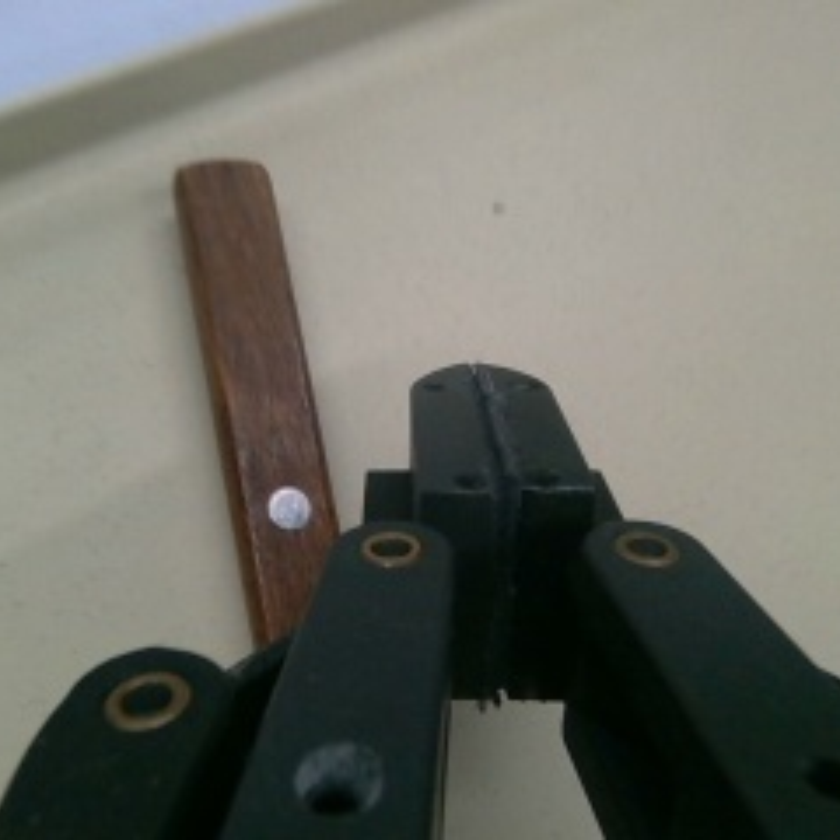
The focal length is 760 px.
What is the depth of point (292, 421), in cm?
11.4
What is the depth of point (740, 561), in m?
0.132
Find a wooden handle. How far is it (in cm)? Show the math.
Pixel: (274, 463)
Opposite edges: (214, 406), (311, 389)
Size in pixels = √((311 - 214)² + (406 - 389)²) = 98 px
Real size ≈ 1.5 cm
Distance from the camera = focal length · real size / size in pixels = 760 · 1.5 / 98 = 11.6 cm
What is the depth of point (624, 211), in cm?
15.8
